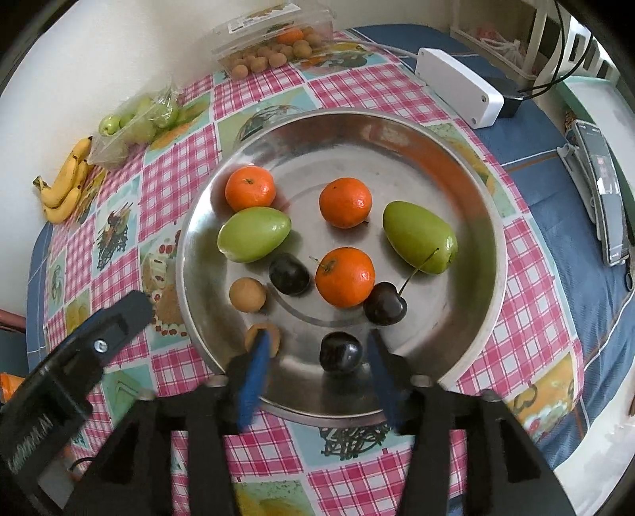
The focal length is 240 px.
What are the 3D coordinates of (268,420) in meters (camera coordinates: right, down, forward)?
(-0.034, 0.108, 0.152)

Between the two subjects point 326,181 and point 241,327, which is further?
point 326,181

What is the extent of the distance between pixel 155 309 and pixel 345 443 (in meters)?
0.201

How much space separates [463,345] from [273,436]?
144 millimetres

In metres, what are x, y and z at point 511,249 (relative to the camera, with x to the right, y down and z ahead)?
(0.155, -0.018, 0.147)

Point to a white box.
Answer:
[460, 85]

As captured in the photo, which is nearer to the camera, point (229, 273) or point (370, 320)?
point (370, 320)

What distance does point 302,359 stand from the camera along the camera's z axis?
15.9 cm

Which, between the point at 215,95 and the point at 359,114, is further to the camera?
the point at 215,95

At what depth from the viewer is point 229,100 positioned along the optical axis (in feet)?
0.814

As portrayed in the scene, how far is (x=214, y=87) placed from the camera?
0.915 ft

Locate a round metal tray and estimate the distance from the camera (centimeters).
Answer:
(468, 190), 14.0 centimeters

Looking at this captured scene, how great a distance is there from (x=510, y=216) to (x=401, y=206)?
109mm

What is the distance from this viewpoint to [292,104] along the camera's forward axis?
0.731ft

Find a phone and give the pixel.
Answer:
(607,198)

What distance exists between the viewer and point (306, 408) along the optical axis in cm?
12.6

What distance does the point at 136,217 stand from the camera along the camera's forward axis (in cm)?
23.3

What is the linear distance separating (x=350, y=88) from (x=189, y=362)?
1.060 ft

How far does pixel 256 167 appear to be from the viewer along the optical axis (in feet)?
0.565

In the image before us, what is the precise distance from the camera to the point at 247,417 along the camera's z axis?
2.81 inches
